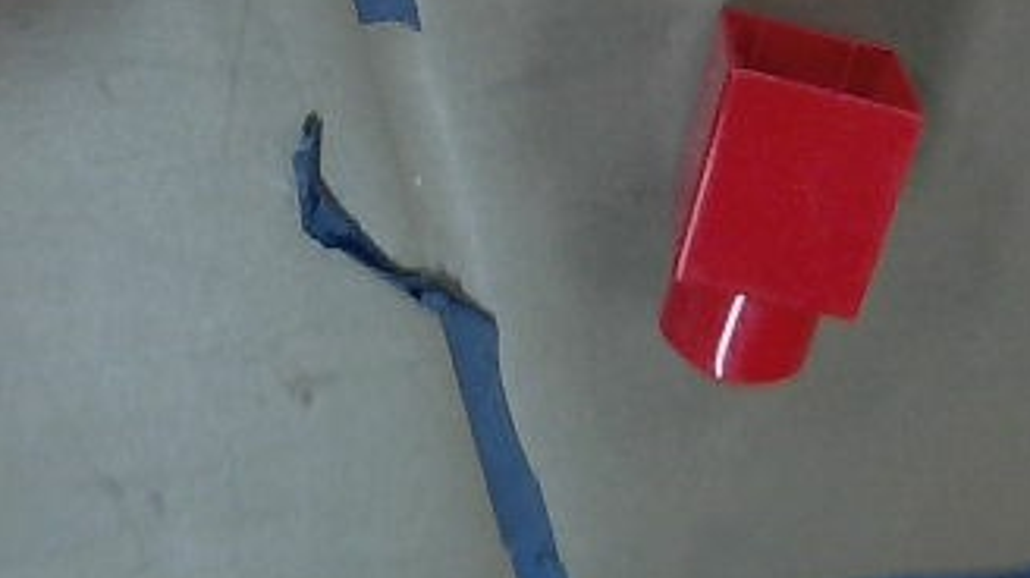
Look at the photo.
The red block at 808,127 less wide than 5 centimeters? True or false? true
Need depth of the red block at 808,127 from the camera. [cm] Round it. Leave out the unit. 22
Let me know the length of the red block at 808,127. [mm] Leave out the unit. 60
